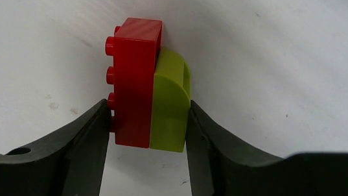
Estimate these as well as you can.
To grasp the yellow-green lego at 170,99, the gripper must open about 1.8 cm.
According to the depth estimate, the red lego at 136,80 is 12.3 cm from the camera.
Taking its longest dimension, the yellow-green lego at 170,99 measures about 5.5 cm.
